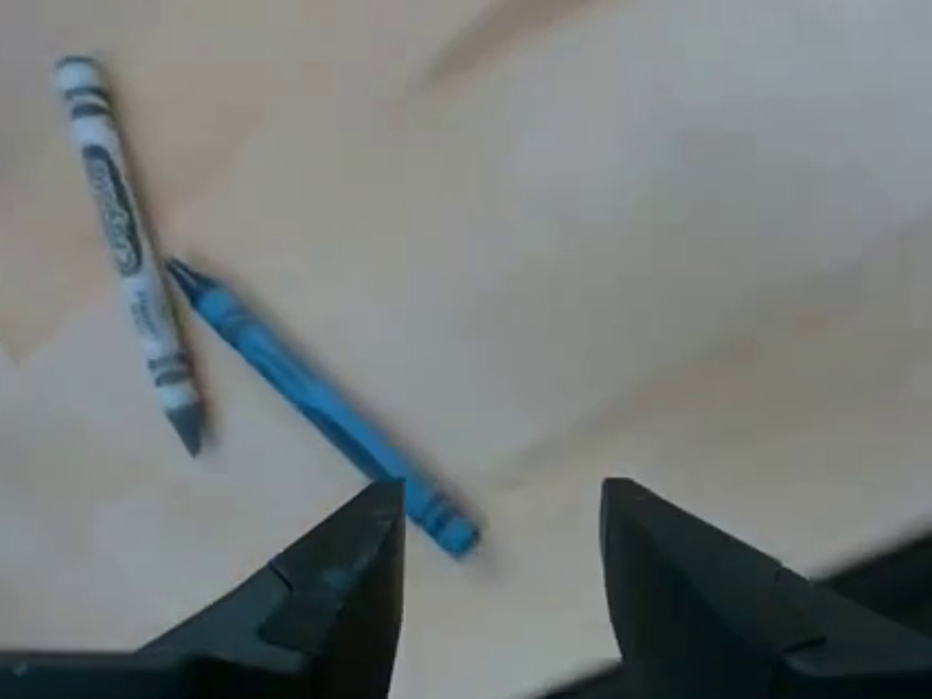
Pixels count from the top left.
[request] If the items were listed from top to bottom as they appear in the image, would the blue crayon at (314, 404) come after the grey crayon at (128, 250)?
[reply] yes
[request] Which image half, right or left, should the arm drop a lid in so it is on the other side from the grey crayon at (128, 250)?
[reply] right
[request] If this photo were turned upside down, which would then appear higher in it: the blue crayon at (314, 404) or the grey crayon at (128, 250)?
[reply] the blue crayon
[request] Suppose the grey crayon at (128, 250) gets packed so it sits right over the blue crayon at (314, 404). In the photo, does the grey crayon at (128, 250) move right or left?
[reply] right
